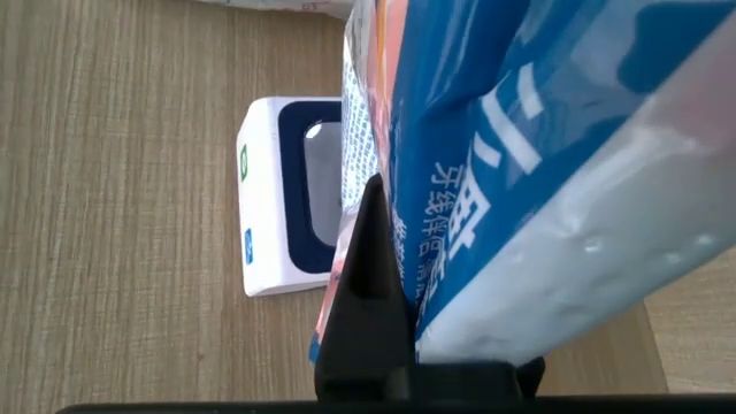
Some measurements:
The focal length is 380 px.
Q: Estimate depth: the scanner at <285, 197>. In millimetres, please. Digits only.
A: 179
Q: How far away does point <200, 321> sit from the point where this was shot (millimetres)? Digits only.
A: 206
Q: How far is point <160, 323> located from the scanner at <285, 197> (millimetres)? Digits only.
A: 99
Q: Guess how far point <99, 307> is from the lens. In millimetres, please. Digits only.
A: 189
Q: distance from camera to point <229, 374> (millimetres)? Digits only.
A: 205
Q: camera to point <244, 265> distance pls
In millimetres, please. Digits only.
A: 211
